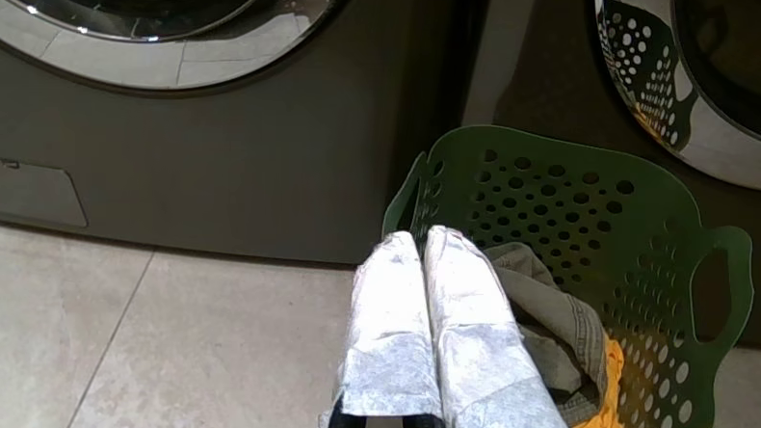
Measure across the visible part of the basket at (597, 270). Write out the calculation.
Actual span ~ 36.9 cm
Edges: (478, 126), (714, 412)
Span in the image = sqrt((714 - 478)**2 + (412 - 126)**2) = 371 px
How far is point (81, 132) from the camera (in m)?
0.782
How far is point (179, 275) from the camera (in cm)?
92.4
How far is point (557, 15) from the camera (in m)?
0.587
